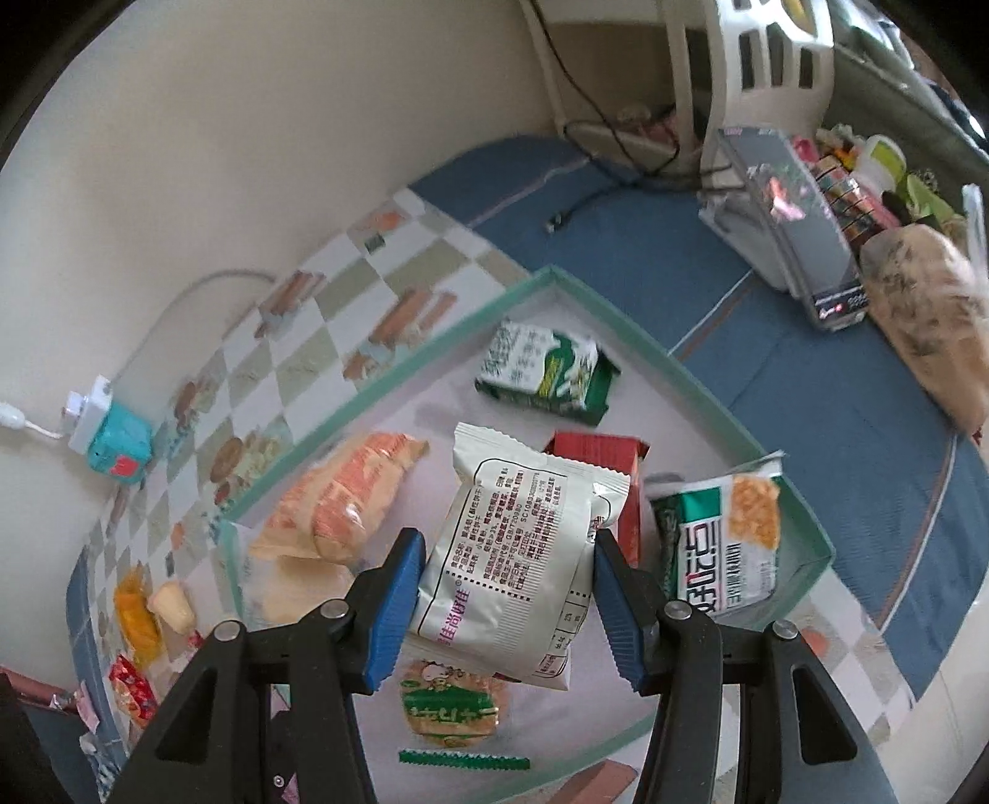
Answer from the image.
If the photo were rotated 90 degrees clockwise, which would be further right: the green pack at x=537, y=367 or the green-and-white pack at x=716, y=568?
The green pack
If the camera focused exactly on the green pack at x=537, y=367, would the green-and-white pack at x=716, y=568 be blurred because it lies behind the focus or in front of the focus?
In front of the focus
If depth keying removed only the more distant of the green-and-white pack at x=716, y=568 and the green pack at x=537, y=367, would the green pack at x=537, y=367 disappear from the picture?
Yes
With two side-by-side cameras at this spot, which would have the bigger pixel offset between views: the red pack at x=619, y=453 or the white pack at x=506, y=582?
The white pack
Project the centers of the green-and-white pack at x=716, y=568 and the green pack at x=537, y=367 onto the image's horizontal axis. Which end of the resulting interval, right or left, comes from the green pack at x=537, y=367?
Left
